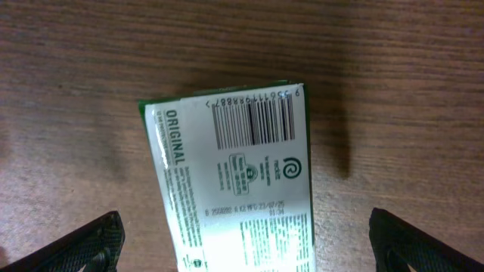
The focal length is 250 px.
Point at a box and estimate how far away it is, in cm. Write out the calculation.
Position in the image: (229, 134)
Edge pixels: (158, 182), (309, 175)
Span in pixels = √((309 − 158)² + (182 − 175)²) = 151 px
Physical span ≈ 5.2 cm
Distance = focal length × physical span / span in pixels = 250 × 5.2 / 151 = 8.6 cm
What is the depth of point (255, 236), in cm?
8.9
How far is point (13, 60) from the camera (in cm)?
10.2
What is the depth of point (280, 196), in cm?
8.5
